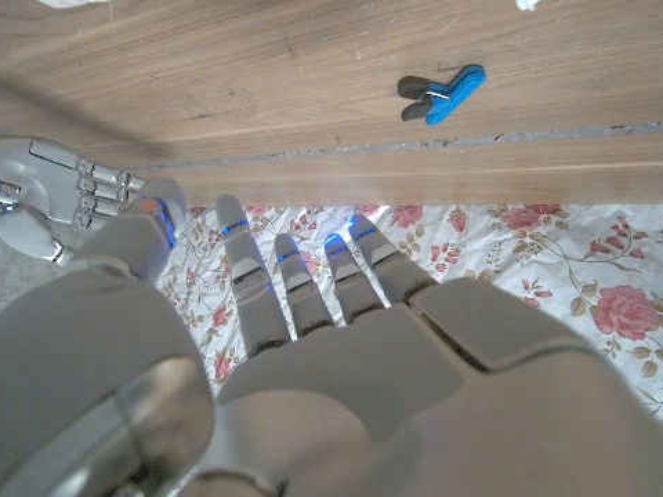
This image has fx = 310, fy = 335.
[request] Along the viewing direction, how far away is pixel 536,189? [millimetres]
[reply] 537 millimetres
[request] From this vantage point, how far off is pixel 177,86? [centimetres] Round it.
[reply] 33 centimetres
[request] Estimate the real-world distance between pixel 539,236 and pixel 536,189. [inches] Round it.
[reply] 4 inches
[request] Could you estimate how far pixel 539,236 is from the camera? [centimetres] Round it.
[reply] 59 centimetres
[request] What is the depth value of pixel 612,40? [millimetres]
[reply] 252 millimetres
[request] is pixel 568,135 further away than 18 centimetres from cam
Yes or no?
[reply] yes
